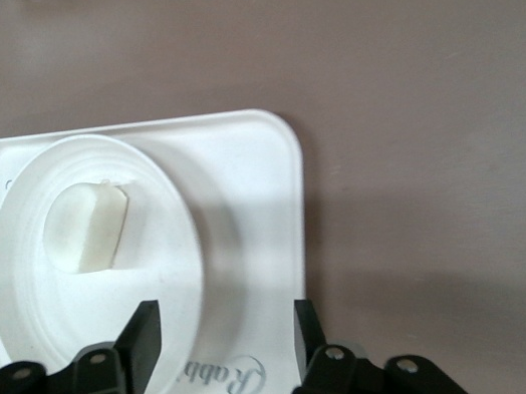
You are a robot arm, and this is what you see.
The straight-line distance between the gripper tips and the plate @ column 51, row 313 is 0.221 m.
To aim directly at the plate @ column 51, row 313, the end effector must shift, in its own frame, down.
